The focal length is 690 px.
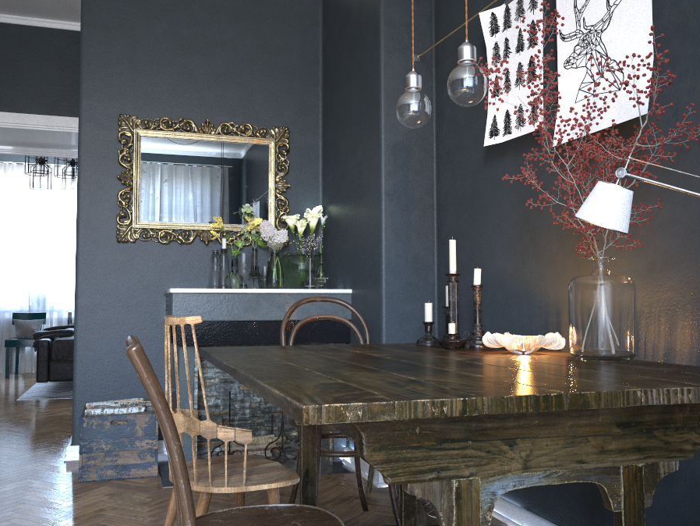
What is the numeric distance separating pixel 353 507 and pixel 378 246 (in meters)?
1.26

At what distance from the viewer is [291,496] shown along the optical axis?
2848 millimetres

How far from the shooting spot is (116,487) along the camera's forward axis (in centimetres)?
335

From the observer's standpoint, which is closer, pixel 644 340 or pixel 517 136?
pixel 644 340

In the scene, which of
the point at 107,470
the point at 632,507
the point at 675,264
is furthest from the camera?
the point at 107,470

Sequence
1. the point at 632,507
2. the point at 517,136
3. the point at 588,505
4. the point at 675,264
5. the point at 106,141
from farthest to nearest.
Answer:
the point at 106,141, the point at 517,136, the point at 588,505, the point at 675,264, the point at 632,507

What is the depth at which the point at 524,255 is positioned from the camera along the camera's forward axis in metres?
2.77

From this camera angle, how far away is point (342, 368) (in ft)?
5.58

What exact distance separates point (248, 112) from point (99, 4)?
1079 millimetres

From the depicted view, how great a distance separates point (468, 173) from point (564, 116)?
2.97 ft

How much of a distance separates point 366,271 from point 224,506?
1.36 m

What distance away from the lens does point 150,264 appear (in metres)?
4.17

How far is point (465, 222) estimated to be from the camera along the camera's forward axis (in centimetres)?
325

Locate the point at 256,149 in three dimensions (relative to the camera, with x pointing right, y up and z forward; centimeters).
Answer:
(-60, 72, 439)

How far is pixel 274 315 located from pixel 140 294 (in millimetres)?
926

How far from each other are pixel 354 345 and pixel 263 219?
73.5 inches

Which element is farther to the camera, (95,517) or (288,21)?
(288,21)

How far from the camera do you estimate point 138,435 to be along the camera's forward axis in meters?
3.53

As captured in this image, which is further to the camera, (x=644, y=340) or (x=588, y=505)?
(x=588, y=505)

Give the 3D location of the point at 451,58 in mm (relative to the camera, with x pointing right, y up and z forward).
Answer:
(503, 1012, 3420)

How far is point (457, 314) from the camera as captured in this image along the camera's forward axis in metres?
2.63

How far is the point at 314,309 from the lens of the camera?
3.84m

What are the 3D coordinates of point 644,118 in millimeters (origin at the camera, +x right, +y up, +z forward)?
(908, 446, 2138)
